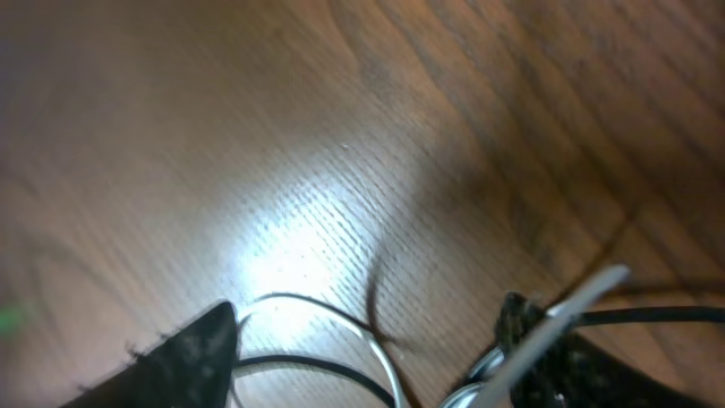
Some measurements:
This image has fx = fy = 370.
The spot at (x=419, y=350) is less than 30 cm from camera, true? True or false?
true
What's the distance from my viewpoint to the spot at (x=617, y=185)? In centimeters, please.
13.2
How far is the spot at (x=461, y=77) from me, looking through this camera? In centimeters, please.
14.3
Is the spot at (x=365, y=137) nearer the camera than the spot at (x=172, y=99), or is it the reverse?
spot at (x=365, y=137)
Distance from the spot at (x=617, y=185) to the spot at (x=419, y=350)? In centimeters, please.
10.3
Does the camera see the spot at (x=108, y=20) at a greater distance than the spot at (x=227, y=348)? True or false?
true
